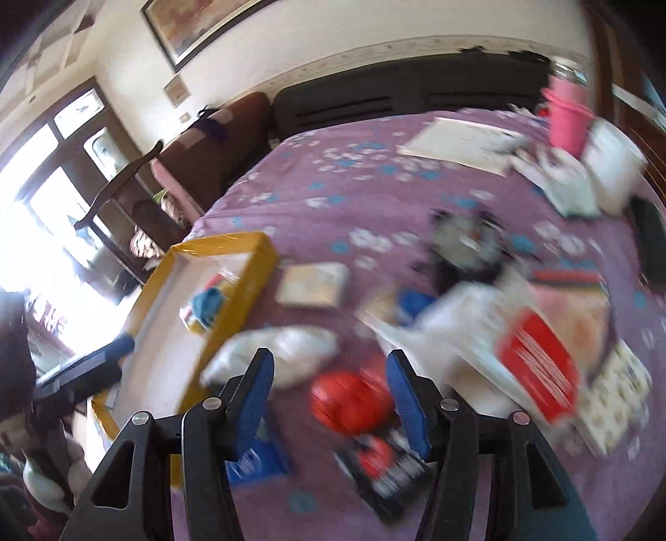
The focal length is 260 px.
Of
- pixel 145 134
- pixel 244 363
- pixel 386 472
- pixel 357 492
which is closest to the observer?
pixel 386 472

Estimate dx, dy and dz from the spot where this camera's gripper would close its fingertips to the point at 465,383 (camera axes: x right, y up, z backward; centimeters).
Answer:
(8.1, -2.1, 0.0)

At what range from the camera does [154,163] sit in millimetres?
1035

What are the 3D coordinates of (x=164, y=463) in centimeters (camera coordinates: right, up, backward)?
(-5.2, -5.5, -5.3)

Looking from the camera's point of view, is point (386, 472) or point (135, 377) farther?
point (135, 377)

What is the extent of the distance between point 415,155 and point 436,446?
429mm

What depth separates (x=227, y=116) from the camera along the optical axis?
1.262 metres

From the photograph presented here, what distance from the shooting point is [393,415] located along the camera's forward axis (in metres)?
0.146

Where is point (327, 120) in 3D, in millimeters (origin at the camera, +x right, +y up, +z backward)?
(-8, 1008, -1307)

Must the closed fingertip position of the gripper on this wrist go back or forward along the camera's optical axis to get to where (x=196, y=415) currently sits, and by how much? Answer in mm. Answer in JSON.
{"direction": "back", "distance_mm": 63}

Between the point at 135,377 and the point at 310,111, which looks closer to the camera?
the point at 135,377

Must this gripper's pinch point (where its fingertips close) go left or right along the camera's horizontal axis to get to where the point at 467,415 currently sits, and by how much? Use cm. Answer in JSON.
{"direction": "right", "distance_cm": 4.3}

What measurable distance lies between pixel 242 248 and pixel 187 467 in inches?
12.86

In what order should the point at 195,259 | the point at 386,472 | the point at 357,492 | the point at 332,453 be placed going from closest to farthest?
the point at 386,472 → the point at 357,492 → the point at 332,453 → the point at 195,259

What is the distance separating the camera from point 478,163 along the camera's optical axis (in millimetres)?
307

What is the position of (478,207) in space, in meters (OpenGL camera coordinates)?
(0.178, 0.095, -0.258)

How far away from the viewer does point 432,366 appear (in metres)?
0.137

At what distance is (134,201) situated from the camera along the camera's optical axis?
692mm

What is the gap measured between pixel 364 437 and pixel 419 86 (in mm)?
1490

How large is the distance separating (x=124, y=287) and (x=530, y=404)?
11.263 ft

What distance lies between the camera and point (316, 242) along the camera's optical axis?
1.044 ft

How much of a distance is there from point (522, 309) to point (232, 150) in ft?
5.350

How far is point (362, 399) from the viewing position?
0.502 feet

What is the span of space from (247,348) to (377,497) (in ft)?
0.483

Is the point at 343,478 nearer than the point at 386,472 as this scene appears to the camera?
No

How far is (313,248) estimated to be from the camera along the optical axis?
314 mm

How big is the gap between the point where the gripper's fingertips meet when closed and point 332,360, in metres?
0.091
